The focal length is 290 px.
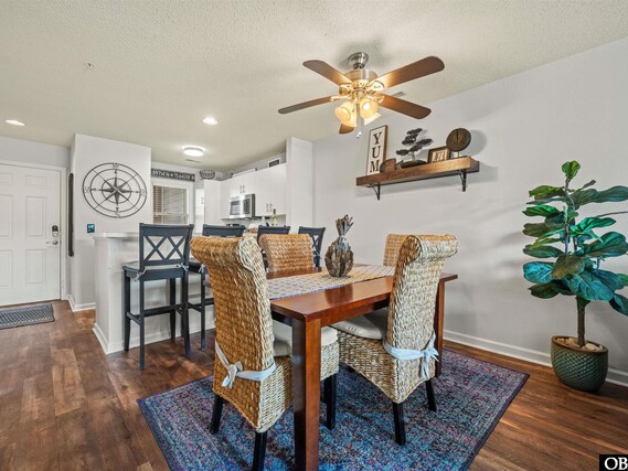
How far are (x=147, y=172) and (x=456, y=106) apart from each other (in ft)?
14.0

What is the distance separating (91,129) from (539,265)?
4.89 m

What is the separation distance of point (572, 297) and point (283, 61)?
2867 mm

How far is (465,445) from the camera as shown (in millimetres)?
1478

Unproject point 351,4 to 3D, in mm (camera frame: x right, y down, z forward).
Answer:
(214, -1344, 1726)

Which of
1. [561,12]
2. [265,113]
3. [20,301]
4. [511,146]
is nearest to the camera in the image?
[561,12]

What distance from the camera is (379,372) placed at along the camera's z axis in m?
1.49

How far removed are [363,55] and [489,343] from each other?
263 centimetres

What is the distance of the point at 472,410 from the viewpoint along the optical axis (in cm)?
176

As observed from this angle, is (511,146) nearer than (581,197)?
No

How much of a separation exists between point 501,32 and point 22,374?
13.6 ft

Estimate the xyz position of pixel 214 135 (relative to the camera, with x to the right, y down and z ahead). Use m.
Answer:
(-1.36, -1.37, 3.94)

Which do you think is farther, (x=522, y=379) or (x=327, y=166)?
(x=327, y=166)

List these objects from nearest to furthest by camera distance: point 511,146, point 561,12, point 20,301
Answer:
point 561,12 < point 511,146 < point 20,301

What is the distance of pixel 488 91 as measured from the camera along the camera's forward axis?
8.91ft

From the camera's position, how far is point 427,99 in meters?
3.01

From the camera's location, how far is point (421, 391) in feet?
6.48

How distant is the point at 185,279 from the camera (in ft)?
8.02

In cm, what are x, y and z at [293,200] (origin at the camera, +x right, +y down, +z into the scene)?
(-30, -50, 413)

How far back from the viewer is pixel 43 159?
4.19 metres

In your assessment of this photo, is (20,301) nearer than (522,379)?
No

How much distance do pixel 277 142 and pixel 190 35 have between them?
7.88 feet

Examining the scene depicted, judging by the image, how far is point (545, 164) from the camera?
7.99ft
